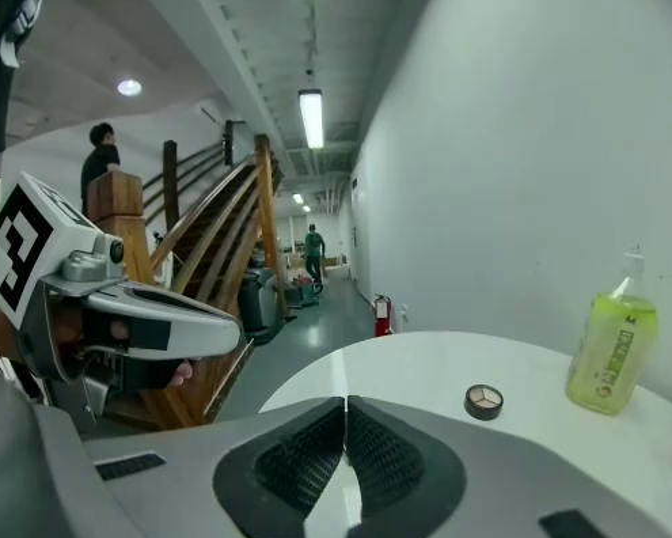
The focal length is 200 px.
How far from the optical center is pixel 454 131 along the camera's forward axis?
2.276 ft

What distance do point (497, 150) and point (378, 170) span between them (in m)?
1.557

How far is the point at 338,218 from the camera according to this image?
13.341ft

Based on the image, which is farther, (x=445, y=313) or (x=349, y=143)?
(x=349, y=143)

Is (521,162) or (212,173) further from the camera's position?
(212,173)

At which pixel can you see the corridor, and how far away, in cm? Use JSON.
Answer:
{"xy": [330, 314], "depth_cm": 263.5}

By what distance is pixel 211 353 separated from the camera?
0.411 feet

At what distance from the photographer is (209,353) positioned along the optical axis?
4.89 inches

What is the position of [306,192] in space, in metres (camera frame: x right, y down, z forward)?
(-0.603, -1.547, 4.067)

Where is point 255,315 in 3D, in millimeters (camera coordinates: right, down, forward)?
(-776, 438, 1880)

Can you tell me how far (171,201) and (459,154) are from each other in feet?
11.044

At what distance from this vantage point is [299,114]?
226.1cm

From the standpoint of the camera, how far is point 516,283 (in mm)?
468

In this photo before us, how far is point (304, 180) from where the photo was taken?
13.156 feet

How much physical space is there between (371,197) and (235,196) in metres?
1.435

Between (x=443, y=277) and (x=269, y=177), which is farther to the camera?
(x=269, y=177)

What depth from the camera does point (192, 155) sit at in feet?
9.588

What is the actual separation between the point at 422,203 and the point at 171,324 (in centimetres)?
119.3
